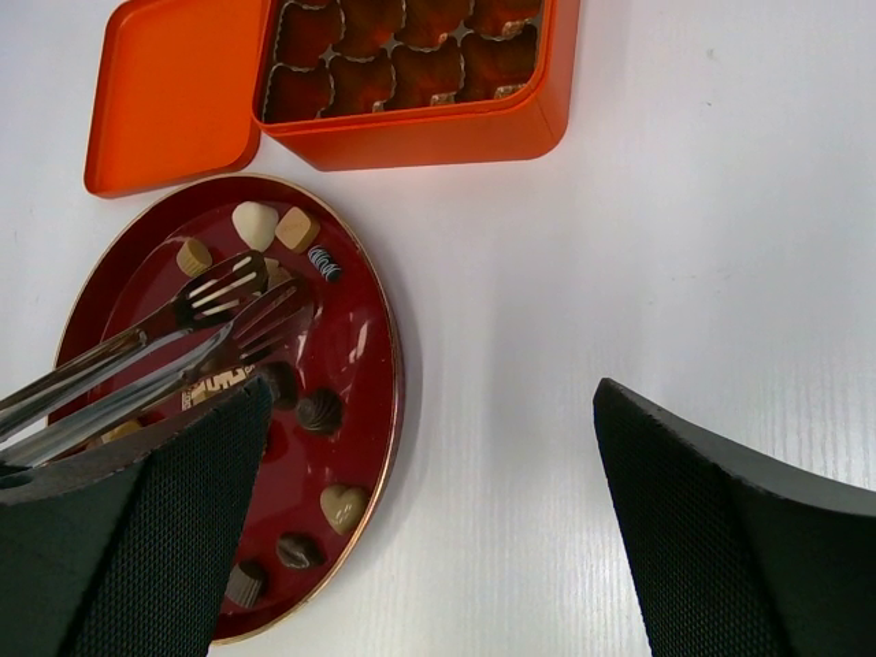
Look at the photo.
Swinging the camera to the left, is the orange lid at (171, 122) lost from view later or earlier than the middle of the current shot?
Answer:
later
If an object at the centre and the orange lid at (171, 122) were listed from left to right, would the orange lid at (171, 122) be listed after or before the centre object?
Answer:
before
